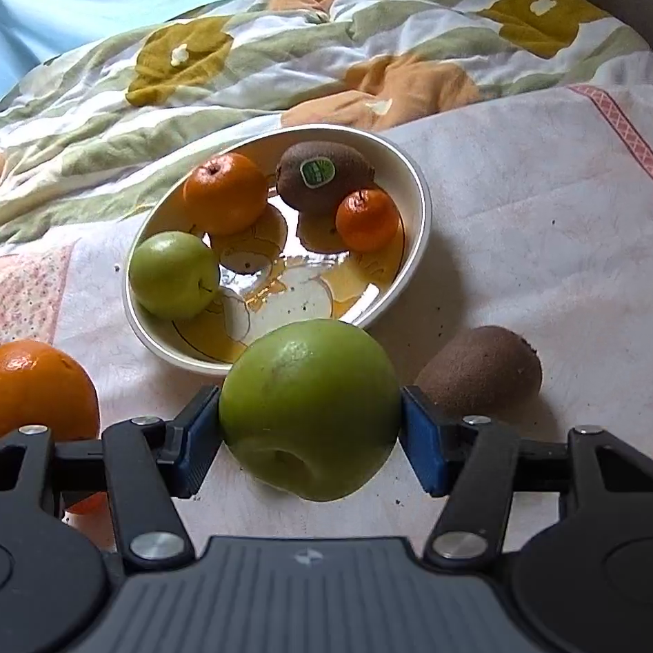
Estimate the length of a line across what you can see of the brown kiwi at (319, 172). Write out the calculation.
True span ≈ 5.5 cm
Endpoints: (284, 200), (352, 148)
Span in the image = √((352 - 284)² + (200 - 148)²) = 86 px
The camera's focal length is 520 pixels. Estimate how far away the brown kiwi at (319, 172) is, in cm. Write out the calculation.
Depth = focal length × true span / span in the image = 520 × 5.5 / 86 = 33.3 cm
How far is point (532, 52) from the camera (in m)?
0.681
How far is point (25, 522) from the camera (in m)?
0.055
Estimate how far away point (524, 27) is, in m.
0.726
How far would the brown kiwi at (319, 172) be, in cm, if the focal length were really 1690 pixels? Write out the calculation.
Depth = focal length × true span / span in the image = 1690 × 5.5 / 86 = 108.1 cm
